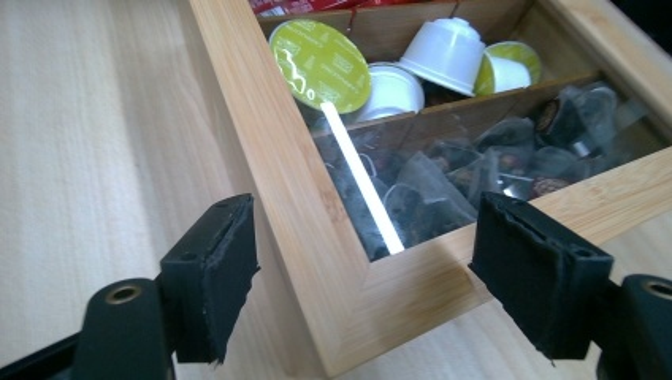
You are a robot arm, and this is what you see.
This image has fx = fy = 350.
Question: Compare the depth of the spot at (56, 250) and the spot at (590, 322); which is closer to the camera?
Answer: The spot at (590, 322)

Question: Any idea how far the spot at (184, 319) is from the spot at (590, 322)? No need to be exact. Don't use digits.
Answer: Three inches

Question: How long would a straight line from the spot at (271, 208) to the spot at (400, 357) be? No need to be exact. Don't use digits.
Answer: Four inches

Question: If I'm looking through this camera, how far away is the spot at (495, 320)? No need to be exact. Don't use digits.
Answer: Eight inches

